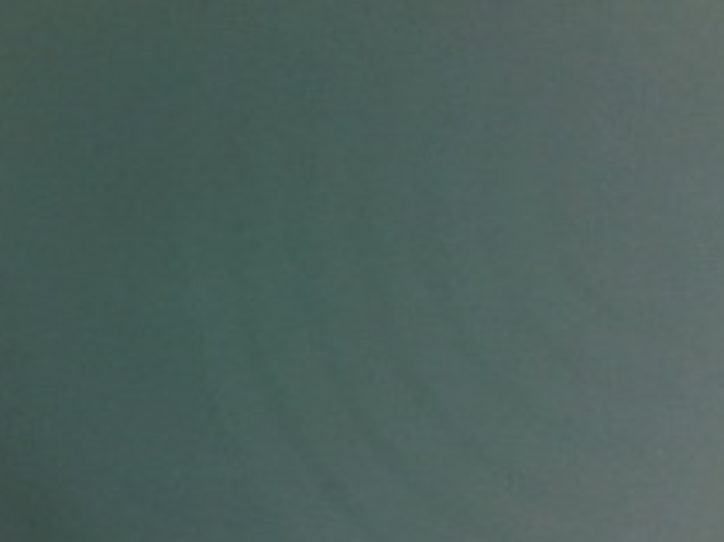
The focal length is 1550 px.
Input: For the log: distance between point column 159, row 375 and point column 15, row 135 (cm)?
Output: 2.9 centimeters
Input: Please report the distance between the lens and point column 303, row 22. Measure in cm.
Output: 15.4 centimeters
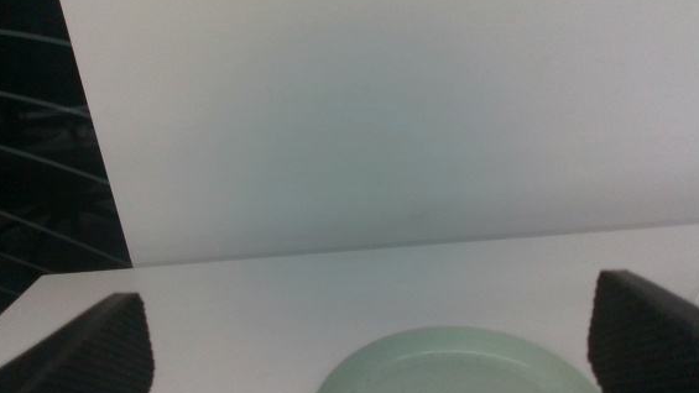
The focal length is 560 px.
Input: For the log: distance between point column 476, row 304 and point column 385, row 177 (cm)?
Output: 18.5 centimeters
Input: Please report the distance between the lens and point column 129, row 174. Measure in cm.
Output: 61.0 centimeters
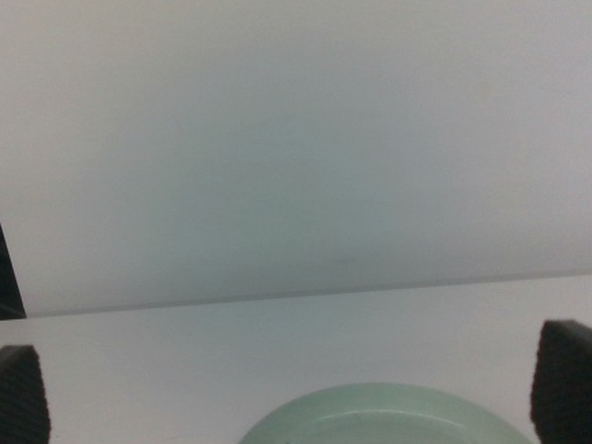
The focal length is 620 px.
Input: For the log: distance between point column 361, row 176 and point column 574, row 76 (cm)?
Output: 21.0 centimeters
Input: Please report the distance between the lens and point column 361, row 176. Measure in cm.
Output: 60.2 centimeters
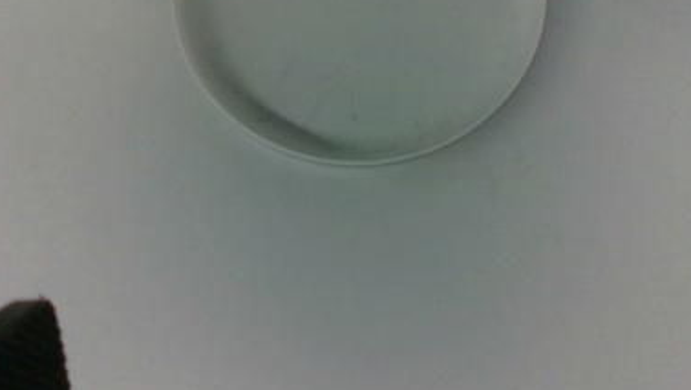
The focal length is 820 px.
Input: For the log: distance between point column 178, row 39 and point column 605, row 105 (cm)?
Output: 21.6 centimeters
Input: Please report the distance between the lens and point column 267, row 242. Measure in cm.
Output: 39.3 centimeters
